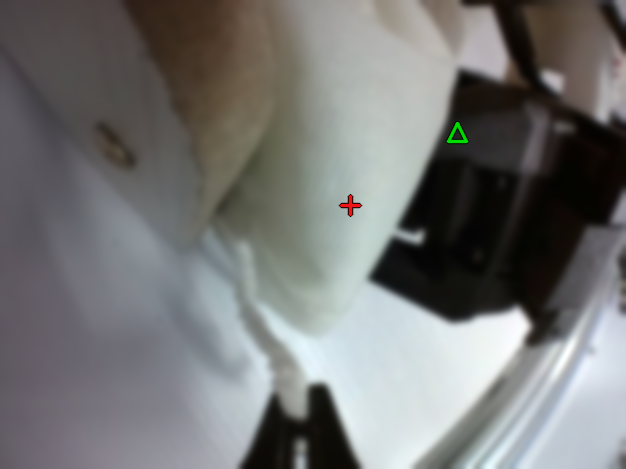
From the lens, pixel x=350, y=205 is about 5.7 centimetres away.
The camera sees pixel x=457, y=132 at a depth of 6.5 centimetres.
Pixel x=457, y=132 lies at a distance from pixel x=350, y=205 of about 3.1 centimetres.
